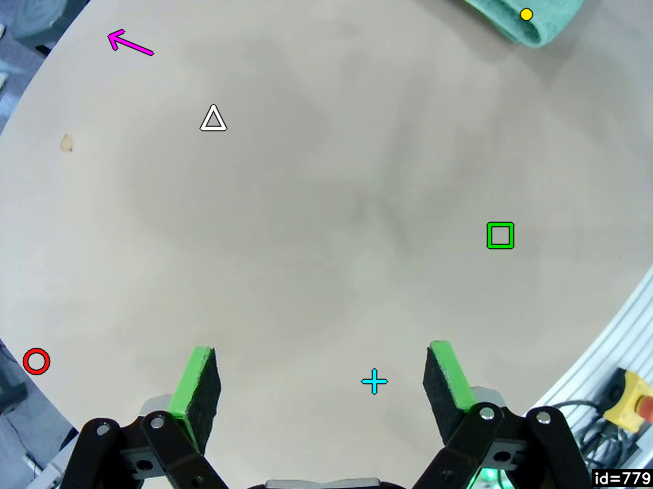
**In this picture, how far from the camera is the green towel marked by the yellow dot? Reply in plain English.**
The green towel marked by the yellow dot has a depth from the camera of 22 cm.

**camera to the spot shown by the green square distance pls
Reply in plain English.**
The spot shown by the green square appears at a camera distance of 28 cm.

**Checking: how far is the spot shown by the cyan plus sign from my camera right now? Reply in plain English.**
From the viewpoint of this photo, the spot shown by the cyan plus sign is 30 cm away.

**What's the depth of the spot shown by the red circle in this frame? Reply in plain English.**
The camera is separated from the spot shown by the red circle by 32 cm.

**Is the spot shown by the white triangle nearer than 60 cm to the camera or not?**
yes

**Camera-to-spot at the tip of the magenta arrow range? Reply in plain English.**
As far as I can tell, the spot at the tip of the magenta arrow is 27 cm from the camera.

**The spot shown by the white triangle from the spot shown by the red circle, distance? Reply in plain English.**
A string stretched from the spot shown by the white triangle to the spot shown by the red circle would measure 33 cm.

